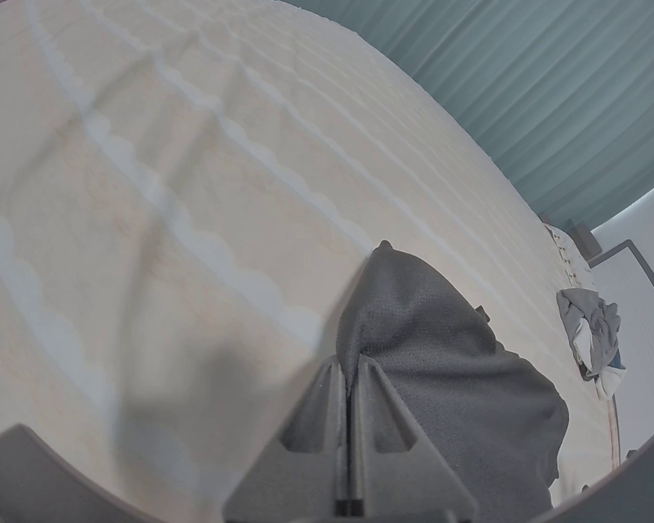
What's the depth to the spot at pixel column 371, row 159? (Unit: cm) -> around 22.6 centimeters
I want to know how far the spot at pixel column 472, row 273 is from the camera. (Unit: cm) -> around 22.9 centimeters
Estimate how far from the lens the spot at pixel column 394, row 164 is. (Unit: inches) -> around 9.8 inches
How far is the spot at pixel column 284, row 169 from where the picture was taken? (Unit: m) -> around 0.156 meters
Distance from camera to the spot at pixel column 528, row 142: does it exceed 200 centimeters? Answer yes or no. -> no
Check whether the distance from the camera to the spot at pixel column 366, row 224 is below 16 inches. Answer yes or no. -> yes
